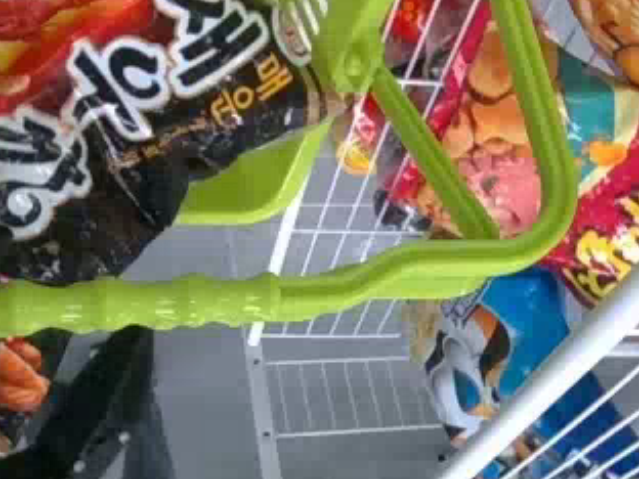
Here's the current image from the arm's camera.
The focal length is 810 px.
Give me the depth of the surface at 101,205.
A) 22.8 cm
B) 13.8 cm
A
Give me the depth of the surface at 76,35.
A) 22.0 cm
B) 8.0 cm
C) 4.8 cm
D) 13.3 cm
A
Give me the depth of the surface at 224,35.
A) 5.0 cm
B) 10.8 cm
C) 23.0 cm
C
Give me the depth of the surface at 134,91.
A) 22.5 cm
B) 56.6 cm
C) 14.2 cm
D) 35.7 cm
A
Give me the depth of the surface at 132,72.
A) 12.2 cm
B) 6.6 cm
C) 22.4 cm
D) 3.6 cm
C
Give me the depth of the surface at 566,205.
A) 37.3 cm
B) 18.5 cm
B
